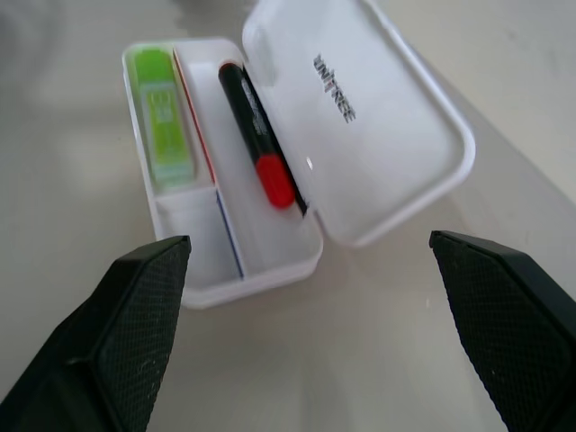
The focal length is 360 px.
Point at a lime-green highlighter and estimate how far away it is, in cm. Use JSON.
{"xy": [168, 148], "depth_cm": 22.8}
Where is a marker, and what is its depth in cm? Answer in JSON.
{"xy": [250, 117], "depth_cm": 25.0}
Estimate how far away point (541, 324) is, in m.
0.06
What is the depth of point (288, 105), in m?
0.25
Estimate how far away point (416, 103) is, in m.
0.17
